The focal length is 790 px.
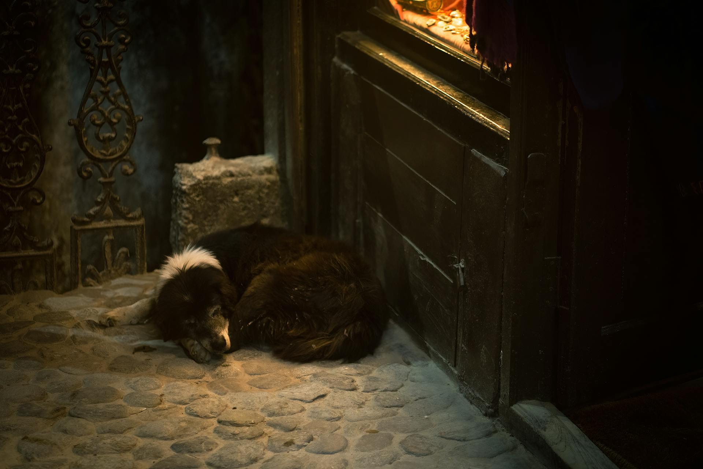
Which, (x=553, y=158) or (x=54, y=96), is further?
(x=54, y=96)

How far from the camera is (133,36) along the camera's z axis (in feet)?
17.9

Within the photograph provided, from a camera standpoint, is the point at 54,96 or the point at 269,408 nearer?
the point at 269,408

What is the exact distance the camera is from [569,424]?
3.62 metres

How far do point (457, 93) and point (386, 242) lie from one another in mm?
1263

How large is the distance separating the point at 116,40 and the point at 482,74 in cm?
281

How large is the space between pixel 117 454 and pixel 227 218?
2481mm

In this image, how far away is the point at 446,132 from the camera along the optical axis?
416 centimetres

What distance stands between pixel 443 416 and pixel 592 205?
1287 mm

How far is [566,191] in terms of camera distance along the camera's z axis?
3547 millimetres

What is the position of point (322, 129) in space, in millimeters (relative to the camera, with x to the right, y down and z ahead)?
(-209, -742, 5602)

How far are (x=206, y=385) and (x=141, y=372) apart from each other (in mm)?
396

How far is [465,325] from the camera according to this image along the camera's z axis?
4.10 m

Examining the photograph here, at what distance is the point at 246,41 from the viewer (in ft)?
19.0

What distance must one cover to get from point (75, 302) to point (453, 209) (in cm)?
270

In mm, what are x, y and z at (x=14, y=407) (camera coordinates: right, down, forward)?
(-1665, 856, 3896)

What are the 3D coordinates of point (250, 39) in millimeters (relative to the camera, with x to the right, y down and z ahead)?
(-741, -1434, 5797)

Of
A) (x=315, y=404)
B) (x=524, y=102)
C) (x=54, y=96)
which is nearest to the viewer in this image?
(x=524, y=102)

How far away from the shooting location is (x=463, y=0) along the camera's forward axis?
487 centimetres

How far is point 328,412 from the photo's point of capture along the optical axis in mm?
3959

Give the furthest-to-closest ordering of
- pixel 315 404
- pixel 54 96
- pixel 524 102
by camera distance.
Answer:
1. pixel 54 96
2. pixel 315 404
3. pixel 524 102

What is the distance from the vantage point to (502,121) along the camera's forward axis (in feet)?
12.3

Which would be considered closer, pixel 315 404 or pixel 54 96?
pixel 315 404
